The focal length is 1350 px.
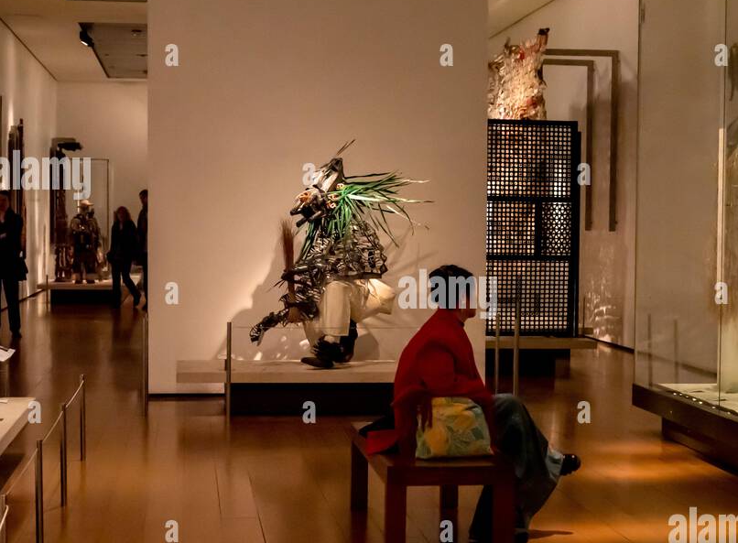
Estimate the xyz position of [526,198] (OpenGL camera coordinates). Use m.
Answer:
(1.69, 0.79, -14.57)

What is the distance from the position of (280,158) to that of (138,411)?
249cm

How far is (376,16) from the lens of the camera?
11.8 metres

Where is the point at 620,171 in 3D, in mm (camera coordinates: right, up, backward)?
(3053, 1215, -16381)

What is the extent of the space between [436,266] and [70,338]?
6.98 meters

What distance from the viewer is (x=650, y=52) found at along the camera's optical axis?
9.70 m

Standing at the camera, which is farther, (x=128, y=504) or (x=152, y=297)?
(x=152, y=297)

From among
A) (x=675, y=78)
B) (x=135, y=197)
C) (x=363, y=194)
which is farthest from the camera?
(x=135, y=197)

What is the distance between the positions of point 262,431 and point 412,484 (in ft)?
13.8

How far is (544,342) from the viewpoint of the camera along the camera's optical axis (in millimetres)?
13643

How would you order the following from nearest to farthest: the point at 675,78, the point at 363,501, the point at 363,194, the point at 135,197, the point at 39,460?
the point at 39,460, the point at 363,501, the point at 675,78, the point at 363,194, the point at 135,197

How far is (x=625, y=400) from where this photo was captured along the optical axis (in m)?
11.7

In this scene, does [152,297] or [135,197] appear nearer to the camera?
[152,297]

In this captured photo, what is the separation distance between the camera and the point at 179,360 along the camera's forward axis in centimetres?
1156

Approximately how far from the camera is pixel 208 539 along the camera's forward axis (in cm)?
647

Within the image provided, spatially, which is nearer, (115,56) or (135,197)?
(115,56)

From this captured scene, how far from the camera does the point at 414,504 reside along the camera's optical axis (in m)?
7.23

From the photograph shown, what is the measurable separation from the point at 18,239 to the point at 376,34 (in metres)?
6.77

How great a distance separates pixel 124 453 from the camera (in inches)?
348

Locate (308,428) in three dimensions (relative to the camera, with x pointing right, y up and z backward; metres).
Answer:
(-0.45, -1.16, -10.06)

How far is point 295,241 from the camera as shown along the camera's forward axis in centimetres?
1164

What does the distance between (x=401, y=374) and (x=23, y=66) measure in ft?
64.7

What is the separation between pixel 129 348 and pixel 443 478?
35.6 ft
